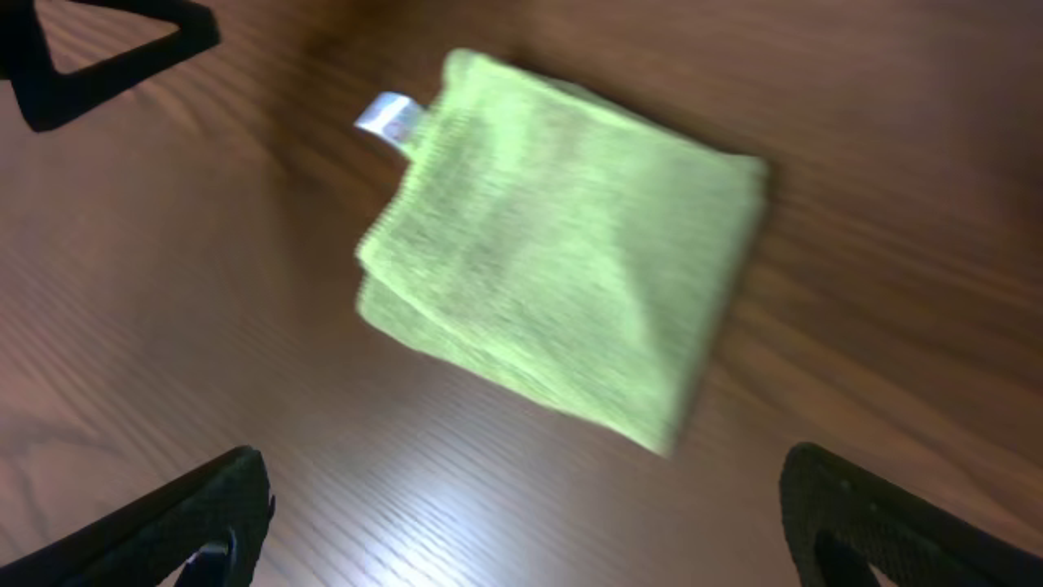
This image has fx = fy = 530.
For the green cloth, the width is 5.6 inches.
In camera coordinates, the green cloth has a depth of 8.8 inches.
